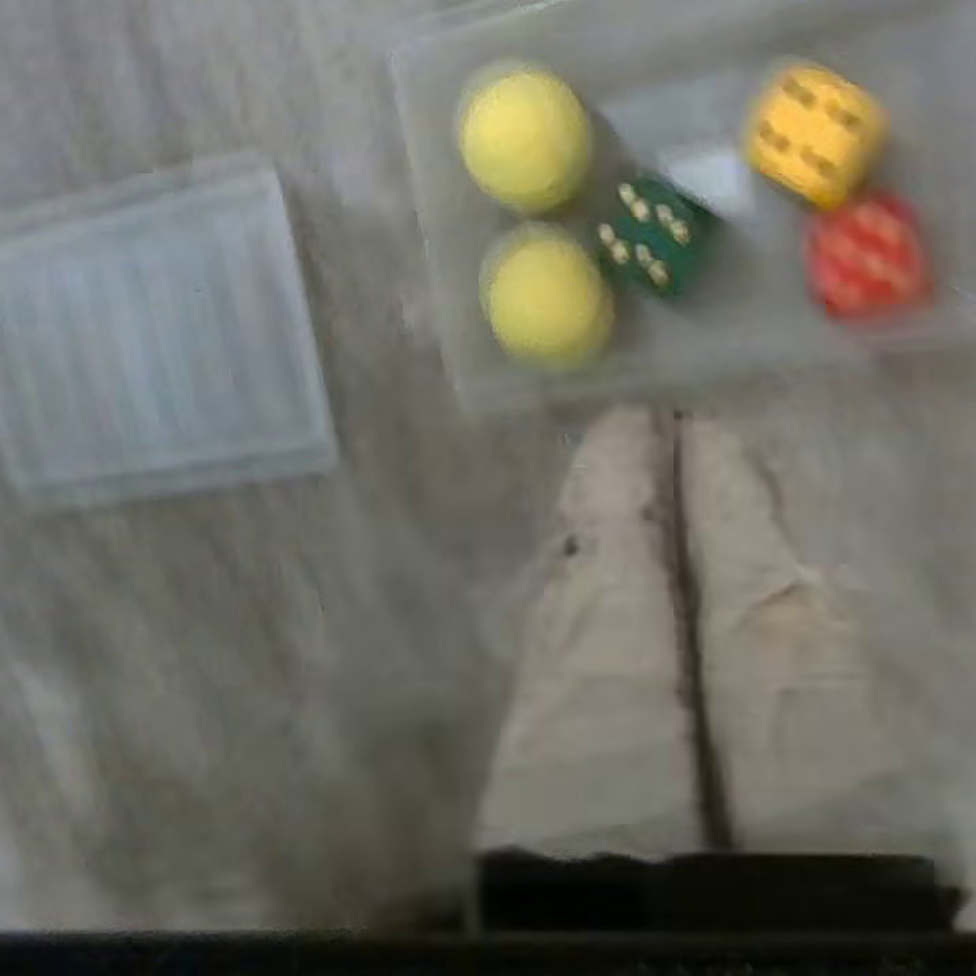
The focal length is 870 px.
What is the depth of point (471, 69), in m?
0.475
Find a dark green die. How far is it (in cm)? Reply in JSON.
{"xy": [656, 232], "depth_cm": 41.0}
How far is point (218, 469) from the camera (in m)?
0.574
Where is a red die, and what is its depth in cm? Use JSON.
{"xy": [866, 246], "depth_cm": 38.4}
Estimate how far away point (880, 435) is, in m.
0.449
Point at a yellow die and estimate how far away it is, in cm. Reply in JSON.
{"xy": [819, 126], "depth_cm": 37.9}
